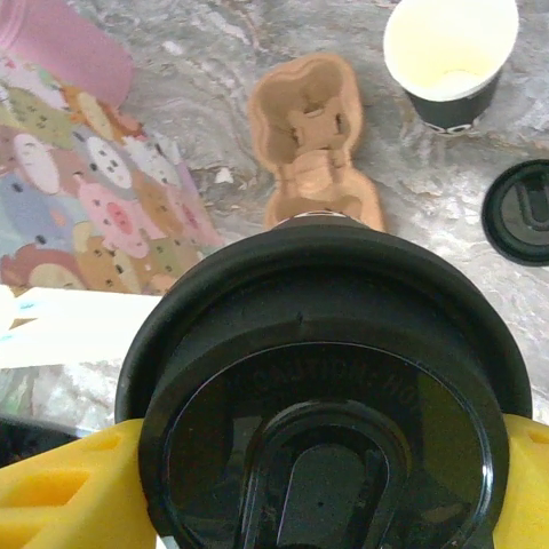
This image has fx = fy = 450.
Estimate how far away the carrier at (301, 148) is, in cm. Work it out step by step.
Physical size ≈ 9.4 cm
Edges: (256, 156), (358, 140)
Size in pixels = √((358 - 256)² + (156 - 140)²) = 103 px
Depth = focal length × physical size / size in pixels = 450 × 9.4 / 103 = 41.1 cm
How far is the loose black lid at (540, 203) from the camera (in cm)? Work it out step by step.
Physical size ≈ 8.9 cm
Edges: (540, 159), (540, 265)
Size in pixels = 265 - 159 = 106 px
Depth = focal length × physical size / size in pixels = 450 × 8.9 / 106 = 37.8 cm
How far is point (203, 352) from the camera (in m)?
0.072
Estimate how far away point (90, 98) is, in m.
0.386
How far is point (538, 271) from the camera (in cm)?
37.0
